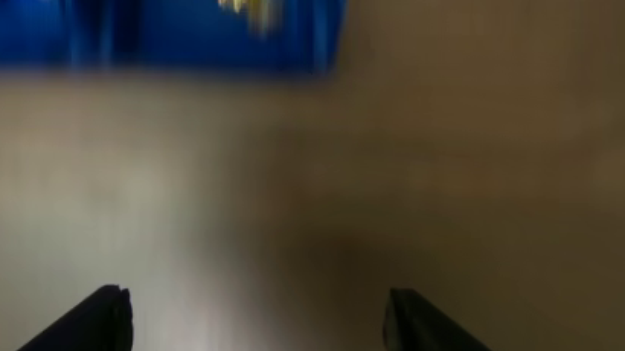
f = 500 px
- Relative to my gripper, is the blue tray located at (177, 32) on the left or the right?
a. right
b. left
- b
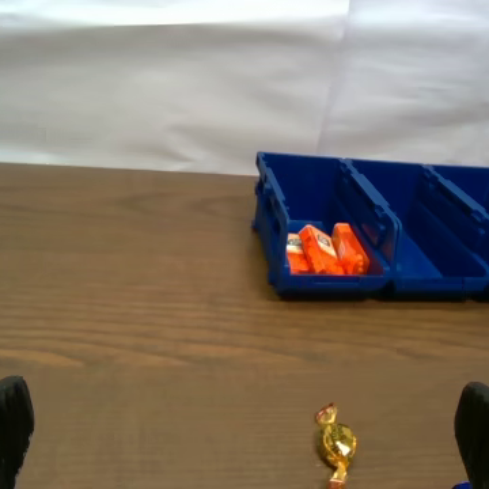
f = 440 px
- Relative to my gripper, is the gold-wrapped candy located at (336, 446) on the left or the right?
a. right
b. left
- a
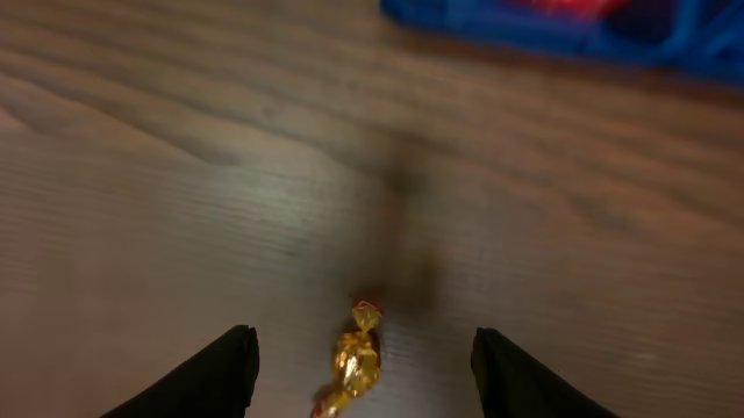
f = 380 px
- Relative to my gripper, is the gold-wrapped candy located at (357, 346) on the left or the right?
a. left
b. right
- a
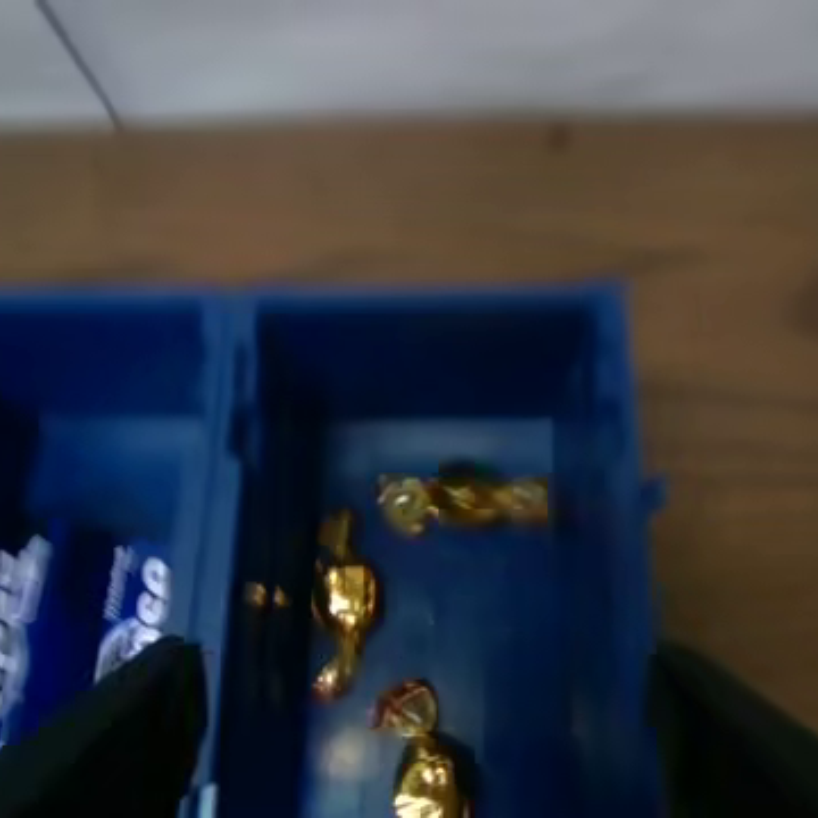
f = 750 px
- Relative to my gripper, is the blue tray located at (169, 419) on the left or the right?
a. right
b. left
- b
